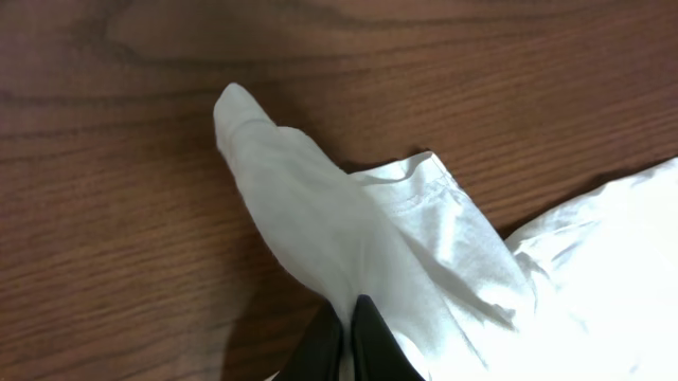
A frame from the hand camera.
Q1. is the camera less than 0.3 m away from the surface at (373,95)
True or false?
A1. true

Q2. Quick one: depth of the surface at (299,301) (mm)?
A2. 194 mm

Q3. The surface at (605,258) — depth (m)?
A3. 0.22 m

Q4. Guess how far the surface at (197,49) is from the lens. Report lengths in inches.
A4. 8 in

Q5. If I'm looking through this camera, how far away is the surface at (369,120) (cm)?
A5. 21 cm

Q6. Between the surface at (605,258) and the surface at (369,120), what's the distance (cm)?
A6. 18 cm

